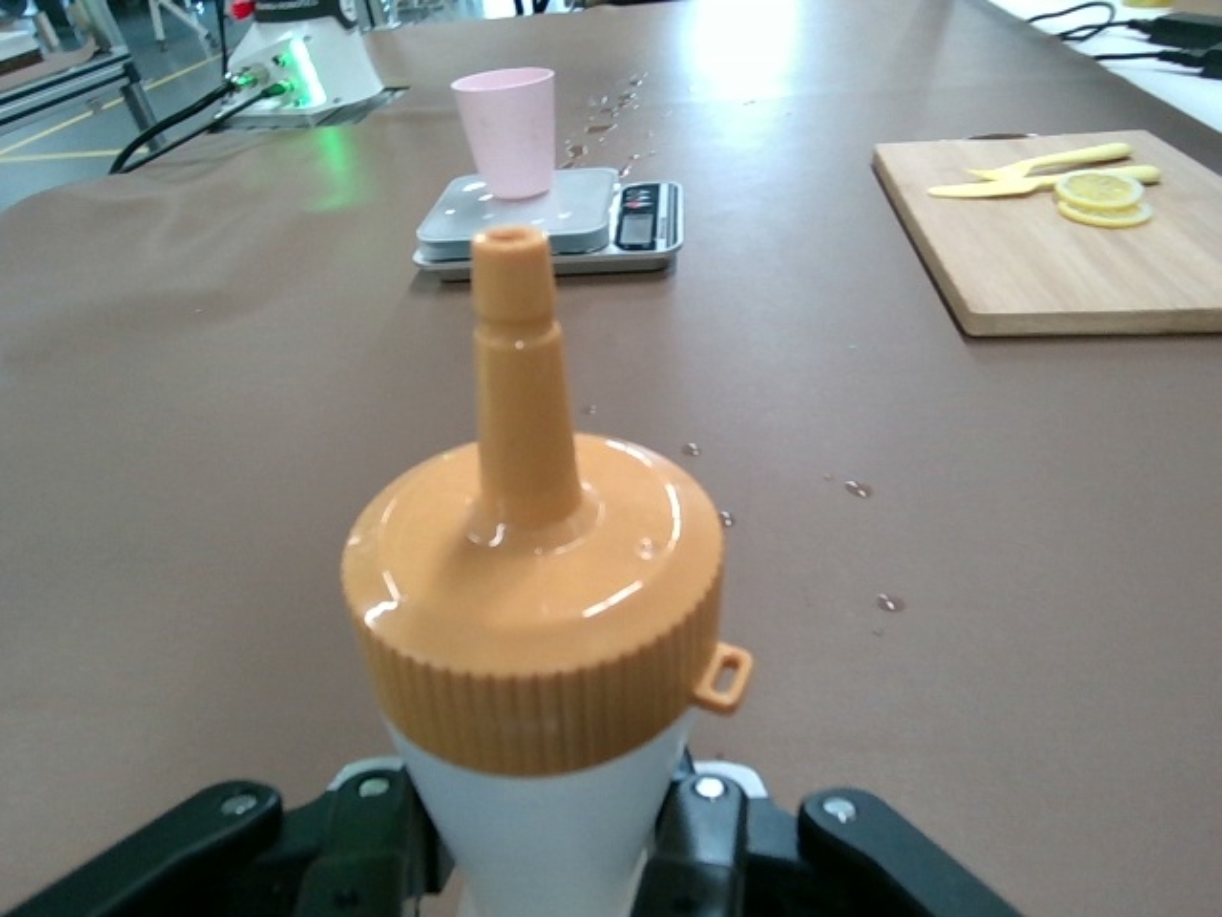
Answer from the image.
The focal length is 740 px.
the pink cup size along longest axis: 10.1 centimetres
the pink cup breadth: 6.5 centimetres
less depth (the orange cap vs the pink cup): the orange cap
